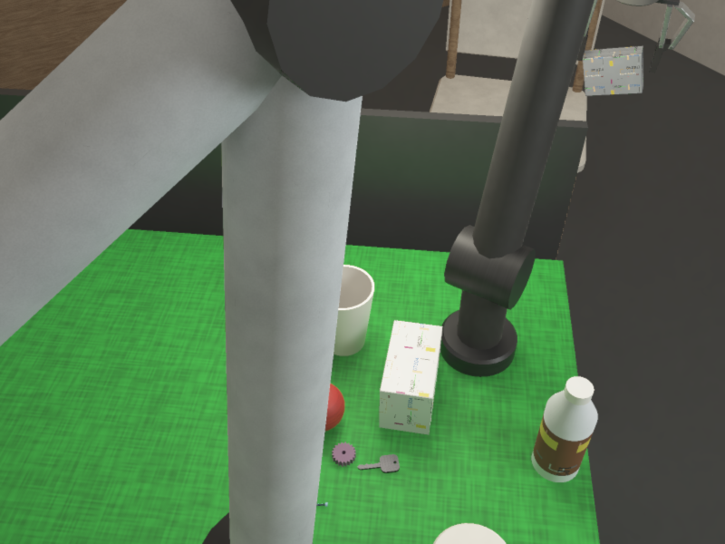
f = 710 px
The box at (x=613, y=71) and the gear at (x=343, y=454) differ in depth, and the closer of them is the gear.
The distance separating the gear at (x=343, y=454) and the surface at (x=474, y=340) is roughly 24 centimetres.
Of the surface at (x=108, y=194) and the key at (x=384, y=464), the more remote from the camera is the key at (x=384, y=464).
In camera coordinates, the bottle at (x=565, y=432) has a depth of 80 centimetres.
The range from the camera to the surface at (x=598, y=451) is 176 centimetres.
From the camera's viewpoint, the farther of the surface at (x=145, y=6) and the surface at (x=474, y=340) is the surface at (x=474, y=340).
In this image, the depth of the surface at (x=456, y=431) is roughly 93 centimetres.
